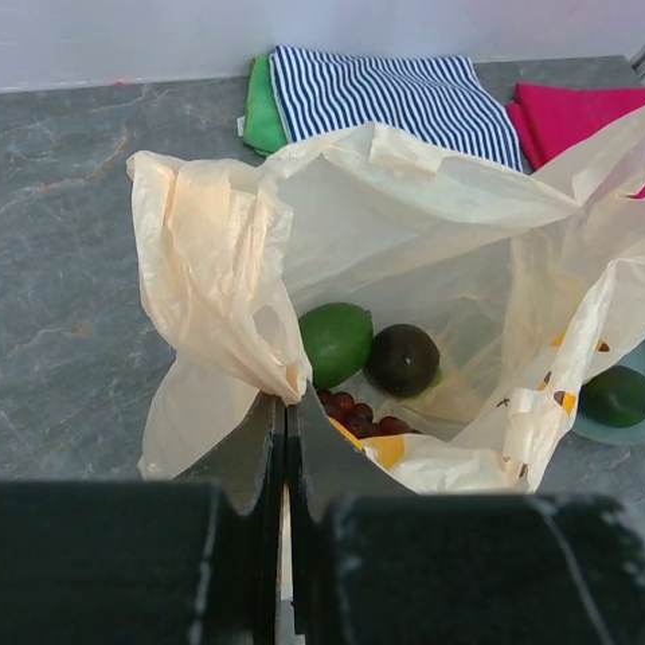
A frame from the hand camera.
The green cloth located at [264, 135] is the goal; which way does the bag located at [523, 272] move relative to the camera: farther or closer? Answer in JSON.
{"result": "farther"}
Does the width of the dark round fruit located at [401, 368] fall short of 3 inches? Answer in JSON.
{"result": true}
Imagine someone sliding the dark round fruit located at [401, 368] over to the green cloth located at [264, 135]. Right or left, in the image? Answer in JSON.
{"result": "left"}
